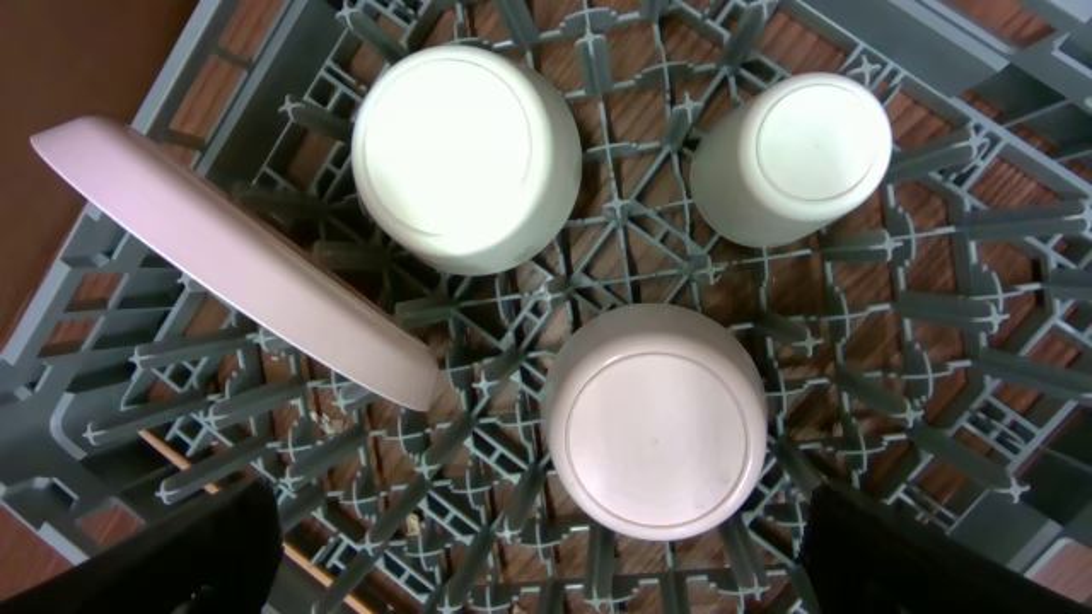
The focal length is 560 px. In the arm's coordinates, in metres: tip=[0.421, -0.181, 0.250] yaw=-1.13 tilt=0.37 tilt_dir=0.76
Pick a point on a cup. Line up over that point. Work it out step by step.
Cup: at (794, 154)
Going straight down, the gripper lands at: (586, 352)
Offset right in the picture ≈ 0.081 m
Offset up in the picture ≈ 0.085 m
Picture right, in the arm's axes = (cos(yaw), sin(yaw)) = (cos(-1.13), sin(-1.13)) = (0.427, -0.904)
Picture up, in the arm's axes = (-sin(yaw), cos(yaw)) = (0.904, 0.427)
Move = offset right × picture right + offset up × picture up = 0.081 × (0.427, -0.904) + 0.085 × (0.904, 0.427) = (0.111, -0.037) m
Target = tip + move = (0.421, -0.181) + (0.111, -0.037) = (0.532, -0.218) m
Length of the move = √(0.111² + (-0.037)²) = 0.117 m
Lined up before moving (within 0.02 m)? 0.117 ≥ 0.02, so no
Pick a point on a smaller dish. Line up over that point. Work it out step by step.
Smaller dish: at (657, 418)
Going straight down, the gripper lands at: (586, 352)
Offset right in the picture ≈ 0.032 m
Offset up in the picture ≈ -0.027 m
Picture right, in the arm's axes = (cos(yaw), sin(yaw)) = (cos(-1.13), sin(-1.13)) = (0.427, -0.904)
Picture up, in the arm's axes = (-sin(yaw), cos(yaw)) = (0.904, 0.427)
Move = offset right × picture right + offset up × picture up = 0.032 × (0.427, -0.904) + (-0.027) × (0.904, 0.427) = (-0.011, -0.040) m
Target = tip + move = (0.421, -0.181) + (-0.011, -0.040) = (0.410, -0.221) m
Length of the move = √((-0.011)² + (-0.040)²) = 0.041 m
Lined up before moving (within 0.02 m)? 0.041 ≥ 0.02, so no
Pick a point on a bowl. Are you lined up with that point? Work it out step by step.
Bowl: at (464, 139)
Going straight down, the gripper lands at: (586, 352)
Offset right in the picture ≈ -0.057 m
Offset up in the picture ≈ 0.099 m
Picture right, in the arm's axes = (cos(yaw), sin(yaw)) = (cos(-1.13), sin(-1.13)) = (0.427, -0.904)
Picture up, in the arm's axes = (-sin(yaw), cos(yaw)) = (0.904, 0.427)
Move = offset right × picture right + offset up × picture up = -0.057 × (0.427, -0.904) + 0.099 × (0.904, 0.427) = (0.065, 0.094) m
Target = tip + move = (0.421, -0.181) + (0.065, 0.094) = (0.486, -0.087) m
Length of the move = √(0.065² + 0.094²) = 0.114 m
Lined up (within 0.02 m)? 0.114 ≥ 0.02, so no
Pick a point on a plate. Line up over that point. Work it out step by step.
Plate: at (239, 239)
Going straight down, the gripper lands at: (586, 352)
Offset right in the picture ≈ -0.104 m
Offset up in the picture ≈ 0.048 m
Picture right, in the arm's axes = (cos(yaw), sin(yaw)) = (cos(-1.13), sin(-1.13)) = (0.427, -0.904)
Picture up, in the arm's axes = (-sin(yaw), cos(yaw)) = (0.904, 0.427)
Move = offset right × picture right + offset up × picture up = -0.104 × (0.427, -0.904) + 0.048 × (0.904, 0.427) = (-0.001, 0.115) m
Target = tip + move = (0.421, -0.181) + (-0.001, 0.115) = (0.420, -0.066) m
Length of the move = √((-0.001)² + 0.115²) = 0.115 m
Lined up before moving (within 0.02 m)? 0.115 ≥ 0.02, so no
